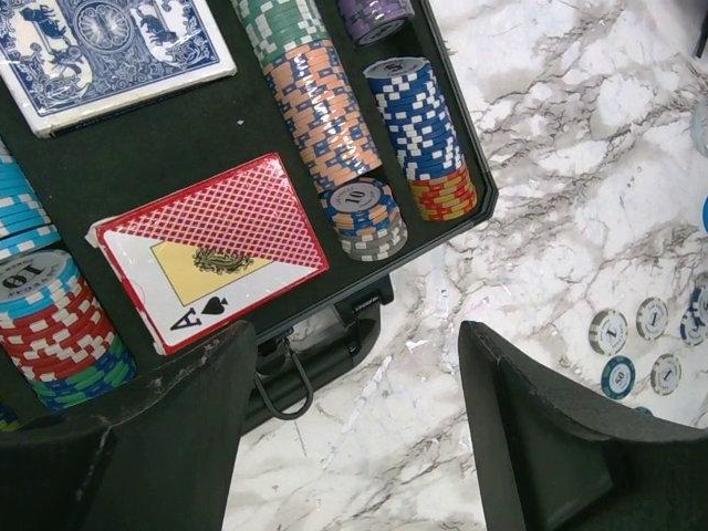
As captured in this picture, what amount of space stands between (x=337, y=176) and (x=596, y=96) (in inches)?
10.74

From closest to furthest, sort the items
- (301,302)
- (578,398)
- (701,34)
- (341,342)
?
(578,398) → (301,302) → (341,342) → (701,34)

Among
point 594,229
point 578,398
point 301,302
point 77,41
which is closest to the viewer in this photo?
point 578,398

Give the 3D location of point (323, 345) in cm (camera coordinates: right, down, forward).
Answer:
(-1.8, 5.0, 30.1)

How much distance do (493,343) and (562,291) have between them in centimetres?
30.3

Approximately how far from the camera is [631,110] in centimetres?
40.3

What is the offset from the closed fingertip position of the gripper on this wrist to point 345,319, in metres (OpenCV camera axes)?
(-0.006, 0.010, 0.122)

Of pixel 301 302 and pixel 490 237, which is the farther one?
pixel 490 237

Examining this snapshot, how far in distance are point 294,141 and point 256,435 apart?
0.600 ft

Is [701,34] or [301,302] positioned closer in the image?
[301,302]

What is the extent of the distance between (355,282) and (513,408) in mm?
178

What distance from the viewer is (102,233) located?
0.213m

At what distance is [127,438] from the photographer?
0.238 feet

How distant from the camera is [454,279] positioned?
349mm

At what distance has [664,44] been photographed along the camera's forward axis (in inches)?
16.23

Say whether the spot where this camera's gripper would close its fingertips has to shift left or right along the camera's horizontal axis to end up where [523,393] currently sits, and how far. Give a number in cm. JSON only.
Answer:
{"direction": "right", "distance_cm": 2.9}

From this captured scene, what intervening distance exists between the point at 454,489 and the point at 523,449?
12.34 inches

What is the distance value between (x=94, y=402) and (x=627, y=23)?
47.7 cm

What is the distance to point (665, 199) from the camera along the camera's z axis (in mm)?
425

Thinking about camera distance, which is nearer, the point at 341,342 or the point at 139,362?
the point at 139,362

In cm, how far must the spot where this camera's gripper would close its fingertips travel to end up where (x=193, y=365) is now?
5.7

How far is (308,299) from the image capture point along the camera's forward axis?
25.7 centimetres

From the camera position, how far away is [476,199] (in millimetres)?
280

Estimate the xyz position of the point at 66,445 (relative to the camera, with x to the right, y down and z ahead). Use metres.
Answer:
(-0.035, 0.022, 0.059)

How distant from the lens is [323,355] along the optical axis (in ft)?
0.966

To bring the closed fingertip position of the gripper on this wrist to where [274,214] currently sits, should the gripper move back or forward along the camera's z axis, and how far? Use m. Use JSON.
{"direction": "forward", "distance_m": 0.090}

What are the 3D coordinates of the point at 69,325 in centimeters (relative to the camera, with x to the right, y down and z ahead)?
(-12.1, 2.6, 21.0)
